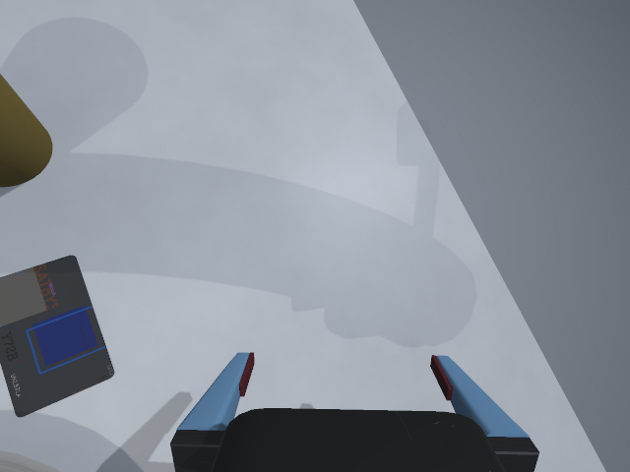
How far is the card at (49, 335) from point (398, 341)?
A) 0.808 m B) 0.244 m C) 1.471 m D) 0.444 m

B)

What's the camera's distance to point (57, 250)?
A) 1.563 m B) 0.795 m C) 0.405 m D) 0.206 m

D)

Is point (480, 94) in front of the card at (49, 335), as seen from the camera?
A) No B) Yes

A)

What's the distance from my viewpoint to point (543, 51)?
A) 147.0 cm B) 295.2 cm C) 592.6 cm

A)

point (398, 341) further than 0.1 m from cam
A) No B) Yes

B)

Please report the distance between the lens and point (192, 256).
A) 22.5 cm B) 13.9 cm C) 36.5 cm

A)

